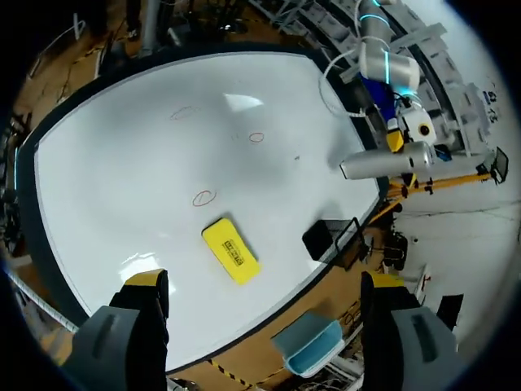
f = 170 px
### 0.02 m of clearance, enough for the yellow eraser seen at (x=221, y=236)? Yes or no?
no

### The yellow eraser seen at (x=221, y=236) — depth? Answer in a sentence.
The camera is separated from the yellow eraser seen at (x=221, y=236) by 0.251 m.

